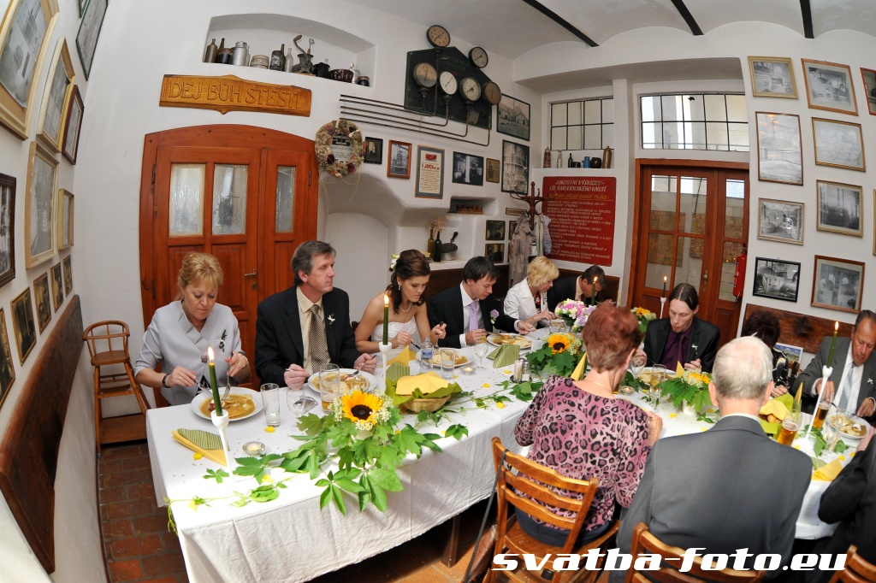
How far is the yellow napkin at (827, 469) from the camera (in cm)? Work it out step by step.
Opposite edges: (812, 477), (843, 461)
Physical size: about 15.5 cm
Size in pixels = sqrt((843 - 812)^2 + (477 - 461)^2) = 35 px
Focal length: about 510 px
Depth = focal length * physical size / size in pixels = 510 * 15.5 / 35 = 225.9 cm
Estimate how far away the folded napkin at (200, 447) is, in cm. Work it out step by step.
Opposite edges: (171, 431), (226, 457)
Physical size: about 25.6 cm
Size in pixels = sqrt((226 - 171)^2 + (457 - 431)^2) = 61 px
Depth = focal length * physical size / size in pixels = 510 * 25.6 / 61 = 214.0 cm
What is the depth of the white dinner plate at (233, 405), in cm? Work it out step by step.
Opposite edges: (191, 409), (262, 401)
Physical size: about 35.5 cm
Size in pixels = sqrt((262 - 191)^2 + (409 - 401)^2) = 71 px
Depth = focal length * physical size / size in pixels = 510 * 35.5 / 71 = 255.0 cm
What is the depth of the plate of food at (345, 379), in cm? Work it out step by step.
Opposite edges: (305, 386), (374, 376)
Physical size: about 37.6 cm
Size in pixels = sqrt((374 - 305)^2 + (386 - 376)^2) = 70 px
Depth = focal length * physical size / size in pixels = 510 * 37.6 / 70 = 273.9 cm
